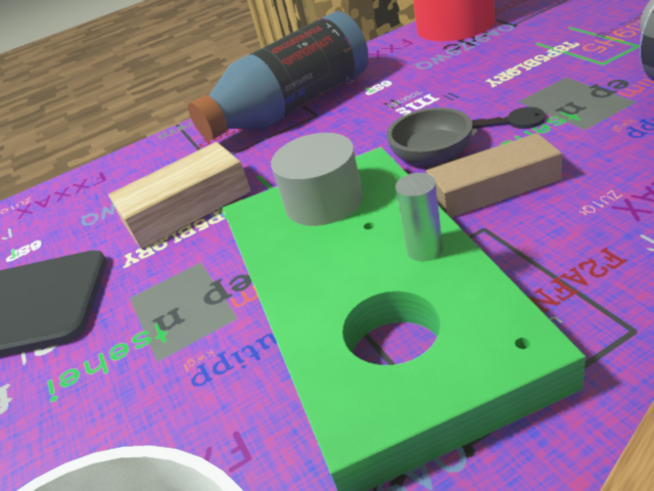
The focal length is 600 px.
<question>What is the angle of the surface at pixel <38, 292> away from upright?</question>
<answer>90°.</answer>
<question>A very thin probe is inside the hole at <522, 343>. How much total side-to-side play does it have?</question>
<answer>0.6 cm.</answer>
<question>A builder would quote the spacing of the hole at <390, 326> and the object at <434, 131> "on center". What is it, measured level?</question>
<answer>16.9 cm.</answer>
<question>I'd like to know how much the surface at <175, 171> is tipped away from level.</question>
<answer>0°.</answer>
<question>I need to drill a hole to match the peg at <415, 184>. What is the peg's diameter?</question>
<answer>1.7 cm.</answer>
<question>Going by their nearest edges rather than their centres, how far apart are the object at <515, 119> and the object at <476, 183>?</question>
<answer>3.7 cm.</answer>
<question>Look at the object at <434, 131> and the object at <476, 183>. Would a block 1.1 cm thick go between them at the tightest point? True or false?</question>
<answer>True.</answer>
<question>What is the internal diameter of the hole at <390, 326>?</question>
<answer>4.1 cm.</answer>
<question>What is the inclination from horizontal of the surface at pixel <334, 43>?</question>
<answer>55°.</answer>
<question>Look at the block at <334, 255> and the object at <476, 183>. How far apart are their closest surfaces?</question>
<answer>0.9 cm.</answer>
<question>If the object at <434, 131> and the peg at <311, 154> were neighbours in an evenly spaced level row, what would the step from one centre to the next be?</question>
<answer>9.3 cm.</answer>
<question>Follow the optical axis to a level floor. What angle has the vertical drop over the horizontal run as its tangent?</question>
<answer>38°.</answer>
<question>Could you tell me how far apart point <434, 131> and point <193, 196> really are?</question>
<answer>16.2 cm.</answer>
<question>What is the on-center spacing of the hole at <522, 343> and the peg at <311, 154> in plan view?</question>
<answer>14.2 cm.</answer>
